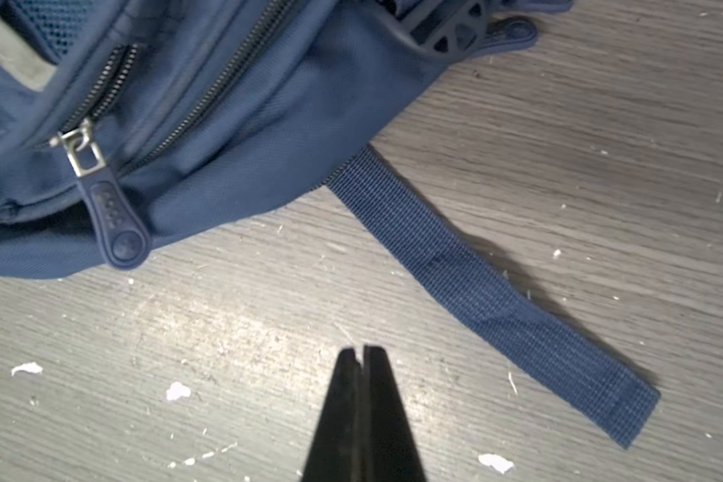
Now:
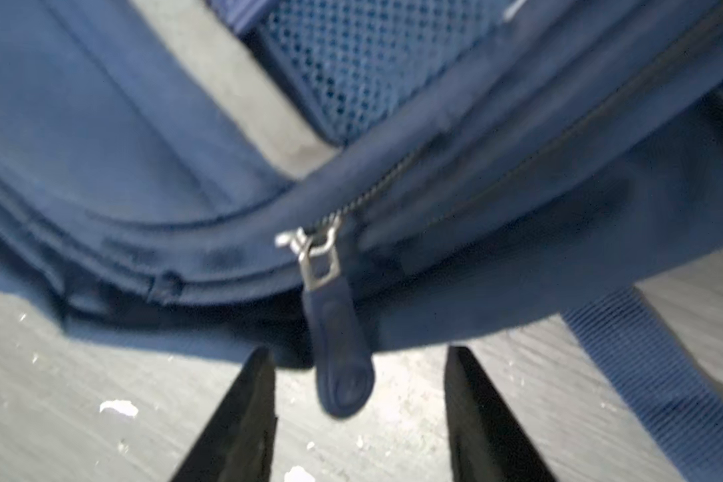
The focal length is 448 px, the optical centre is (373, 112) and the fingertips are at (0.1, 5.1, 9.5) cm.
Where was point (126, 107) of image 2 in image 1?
out of view
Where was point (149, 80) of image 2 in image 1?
out of view
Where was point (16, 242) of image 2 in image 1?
out of view
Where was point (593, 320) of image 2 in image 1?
[371, 205]
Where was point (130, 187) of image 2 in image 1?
out of view
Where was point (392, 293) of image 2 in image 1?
[171, 189]
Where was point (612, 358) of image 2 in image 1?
[389, 232]
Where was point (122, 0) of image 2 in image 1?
out of view
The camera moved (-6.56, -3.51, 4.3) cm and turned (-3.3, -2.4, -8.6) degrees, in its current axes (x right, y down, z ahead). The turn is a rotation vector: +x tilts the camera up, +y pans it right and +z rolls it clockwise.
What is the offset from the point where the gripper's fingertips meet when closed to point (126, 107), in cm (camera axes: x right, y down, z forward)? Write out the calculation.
Match in image 1: out of view, so can't triangulate
Depth ≈ 8.5 cm
Right of the camera = (x - centre x) * depth / focal length = (126 - 373) * 8.5 / 448 = -4.7 cm
Down from the camera = (y - centre y) * depth / focal length = (107 - 112) * 8.5 / 448 = -0.1 cm
Offset = (right, down, depth) - fingertips = (-4.7, -0.1, 8.5) - (0.1, 5.1, 9.5) = (-4.8, -5.2, -1.0) cm
Is that point where the fingertips would close? no
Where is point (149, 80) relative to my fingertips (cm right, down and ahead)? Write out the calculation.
Match in image 1: out of view, so can't triangulate
Depth ≈ 8.0 cm
Right of the camera = (x - centre x) * depth / focal length = (149 - 373) * 8.0 / 448 = -4.0 cm
Down from the camera = (y - centre y) * depth / focal length = (80 - 112) * 8.0 / 448 = -0.6 cm
Offset = (right, down, depth) - fingertips = (-4.0, -0.6, 8.0) - (0.1, 5.1, 9.5) = (-4.1, -5.7, -1.5) cm
Is that point where the fingertips would close? no
